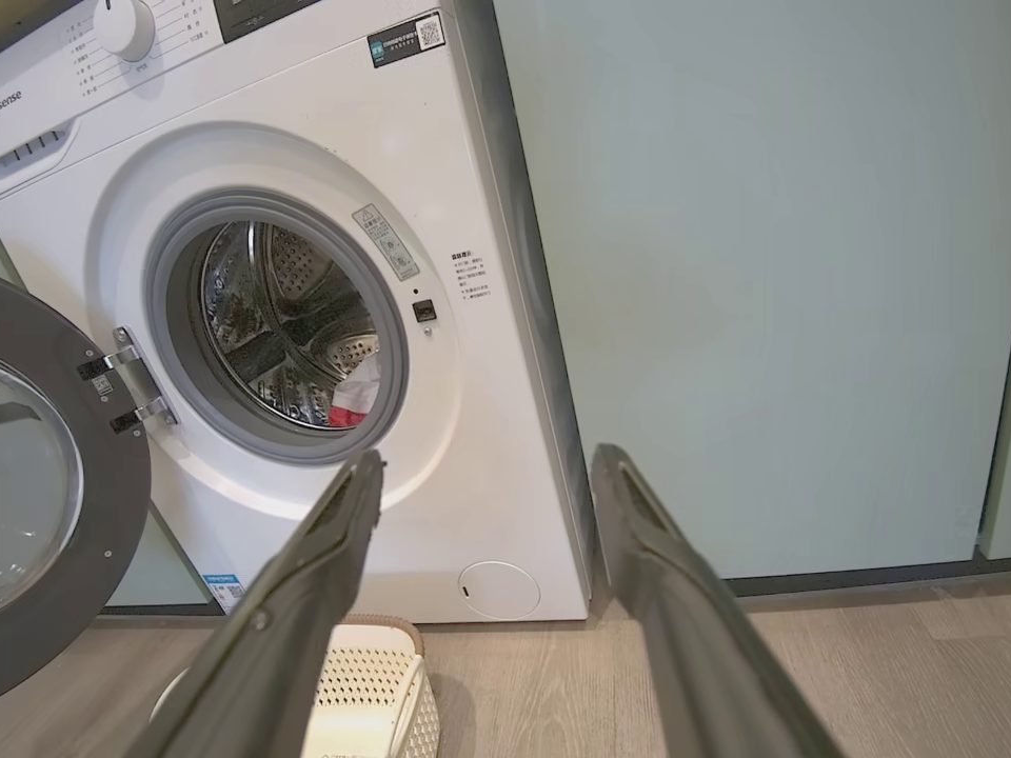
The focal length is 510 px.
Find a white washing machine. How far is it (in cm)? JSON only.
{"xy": [246, 164], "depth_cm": 52.0}
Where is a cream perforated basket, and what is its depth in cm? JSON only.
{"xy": [373, 714], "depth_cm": 65.2}
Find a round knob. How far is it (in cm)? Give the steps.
Pixel: (130, 33)
Edge pixels: (96, 31), (154, 31)
Apparent span = 154 - 96 = 58 px
Physical span: about 5.8 cm
Depth = focal length * physical span / apparent span = 510 * 5.8 / 58 = 51.0 cm
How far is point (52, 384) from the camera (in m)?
0.55
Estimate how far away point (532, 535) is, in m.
0.64
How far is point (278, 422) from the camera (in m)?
0.74
